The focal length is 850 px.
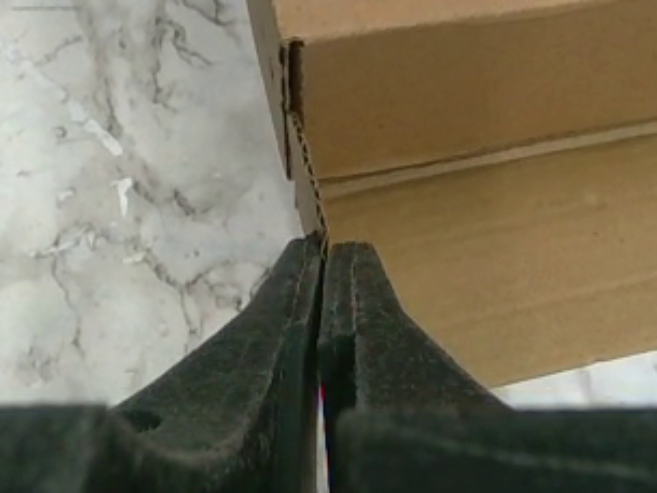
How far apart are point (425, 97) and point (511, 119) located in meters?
0.023

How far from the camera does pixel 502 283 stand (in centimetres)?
17.6

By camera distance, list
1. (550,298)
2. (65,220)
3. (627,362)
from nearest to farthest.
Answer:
(550,298)
(65,220)
(627,362)

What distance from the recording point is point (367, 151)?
0.168 metres

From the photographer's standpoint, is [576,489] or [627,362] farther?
[627,362]

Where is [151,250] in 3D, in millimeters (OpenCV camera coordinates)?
(-80, 1, 394)

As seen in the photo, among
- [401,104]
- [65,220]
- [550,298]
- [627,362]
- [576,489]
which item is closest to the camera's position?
[576,489]

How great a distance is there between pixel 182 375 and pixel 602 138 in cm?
12.5

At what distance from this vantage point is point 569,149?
7.25 inches

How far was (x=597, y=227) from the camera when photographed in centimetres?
17.9

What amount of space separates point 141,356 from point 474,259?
23.8 centimetres

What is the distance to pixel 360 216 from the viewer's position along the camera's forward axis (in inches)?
7.04

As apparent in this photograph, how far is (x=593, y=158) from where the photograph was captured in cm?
18.3

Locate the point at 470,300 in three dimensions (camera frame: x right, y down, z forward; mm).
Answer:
(29, 11, 175)

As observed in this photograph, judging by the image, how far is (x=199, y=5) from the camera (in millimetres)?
431

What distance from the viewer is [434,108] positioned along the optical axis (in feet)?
0.518

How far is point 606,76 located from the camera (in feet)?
0.520

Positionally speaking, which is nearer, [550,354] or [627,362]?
[550,354]

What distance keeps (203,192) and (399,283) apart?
247 mm

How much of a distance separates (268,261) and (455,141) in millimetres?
246

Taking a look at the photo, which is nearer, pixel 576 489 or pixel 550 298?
pixel 576 489

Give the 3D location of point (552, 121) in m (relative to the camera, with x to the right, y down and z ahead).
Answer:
(0.046, -0.026, 0.171)

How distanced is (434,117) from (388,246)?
0.101ft
